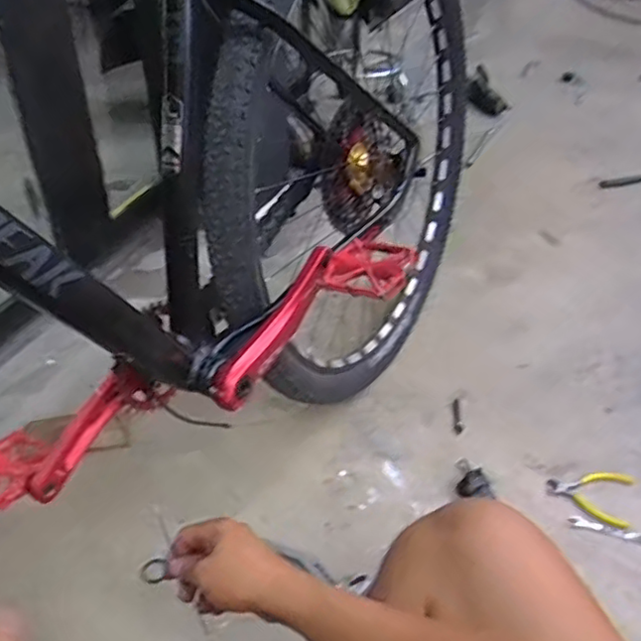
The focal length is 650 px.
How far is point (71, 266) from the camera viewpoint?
1.655 feet

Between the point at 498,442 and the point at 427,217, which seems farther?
the point at 427,217

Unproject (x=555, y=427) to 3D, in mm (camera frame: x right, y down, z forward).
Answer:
(370, 169, 1042)

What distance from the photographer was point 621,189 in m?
1.810

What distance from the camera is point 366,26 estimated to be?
1980 millimetres

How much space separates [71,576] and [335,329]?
59.9 cm

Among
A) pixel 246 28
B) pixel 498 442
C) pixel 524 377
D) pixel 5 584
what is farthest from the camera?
pixel 524 377

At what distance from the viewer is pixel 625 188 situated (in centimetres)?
182.4

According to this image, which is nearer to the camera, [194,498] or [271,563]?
[271,563]

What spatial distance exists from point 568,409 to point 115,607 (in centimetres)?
75.0

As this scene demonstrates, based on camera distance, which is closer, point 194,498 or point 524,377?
point 194,498

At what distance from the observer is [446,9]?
108.8 centimetres

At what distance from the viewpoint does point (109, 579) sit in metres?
0.826

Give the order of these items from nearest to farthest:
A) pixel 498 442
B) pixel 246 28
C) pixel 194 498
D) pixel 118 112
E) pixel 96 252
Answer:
1. pixel 246 28
2. pixel 194 498
3. pixel 498 442
4. pixel 96 252
5. pixel 118 112

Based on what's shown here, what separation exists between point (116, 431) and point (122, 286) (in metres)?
0.494

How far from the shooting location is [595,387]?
1.138 m

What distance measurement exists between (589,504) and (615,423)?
0.608 feet

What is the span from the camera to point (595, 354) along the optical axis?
3.903 ft

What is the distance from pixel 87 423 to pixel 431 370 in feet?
2.019

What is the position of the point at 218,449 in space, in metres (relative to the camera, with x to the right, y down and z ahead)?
(-0.156, 0.199, 0.984)

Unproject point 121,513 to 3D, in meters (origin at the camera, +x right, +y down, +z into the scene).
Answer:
(-0.280, 0.272, 0.894)

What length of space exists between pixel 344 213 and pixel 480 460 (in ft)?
1.402

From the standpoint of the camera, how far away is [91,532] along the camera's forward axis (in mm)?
872
